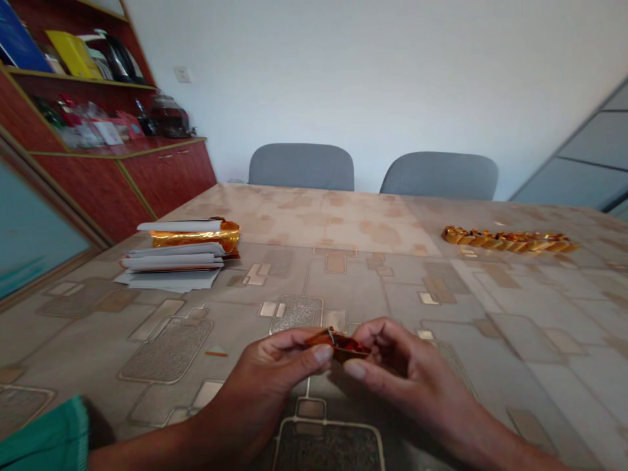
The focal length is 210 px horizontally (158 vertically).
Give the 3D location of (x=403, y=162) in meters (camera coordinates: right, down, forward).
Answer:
(0.318, -0.347, 0.724)

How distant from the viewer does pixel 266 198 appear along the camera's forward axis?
0.63 metres

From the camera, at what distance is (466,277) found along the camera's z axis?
0.37 meters

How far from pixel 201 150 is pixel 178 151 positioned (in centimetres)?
24.9

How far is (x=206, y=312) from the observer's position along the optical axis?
0.29m

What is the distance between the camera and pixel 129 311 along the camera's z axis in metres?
0.28

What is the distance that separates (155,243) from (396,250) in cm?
47.1

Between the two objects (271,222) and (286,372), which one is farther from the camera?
(271,222)

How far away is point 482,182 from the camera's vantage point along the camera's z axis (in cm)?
74.5

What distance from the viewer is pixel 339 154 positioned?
2.511 feet

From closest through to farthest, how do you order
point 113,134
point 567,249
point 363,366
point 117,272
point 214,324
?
point 363,366
point 214,324
point 117,272
point 567,249
point 113,134

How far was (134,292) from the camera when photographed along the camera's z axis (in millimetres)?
309

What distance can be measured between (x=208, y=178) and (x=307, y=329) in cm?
178.7

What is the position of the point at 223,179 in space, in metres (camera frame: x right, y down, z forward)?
(-0.746, -0.617, 1.694)

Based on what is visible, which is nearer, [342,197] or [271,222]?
[271,222]

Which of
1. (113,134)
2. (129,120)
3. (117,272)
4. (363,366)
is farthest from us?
(129,120)

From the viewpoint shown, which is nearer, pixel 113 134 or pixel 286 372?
pixel 286 372

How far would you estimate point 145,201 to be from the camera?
1.13 meters

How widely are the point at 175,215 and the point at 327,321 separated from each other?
0.50 meters

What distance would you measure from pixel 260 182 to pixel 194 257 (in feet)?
1.75

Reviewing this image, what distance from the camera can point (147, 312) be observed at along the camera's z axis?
0.28 m

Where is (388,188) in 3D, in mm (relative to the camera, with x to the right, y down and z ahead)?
(275, -228, 747)

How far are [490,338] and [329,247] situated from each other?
29.3 cm
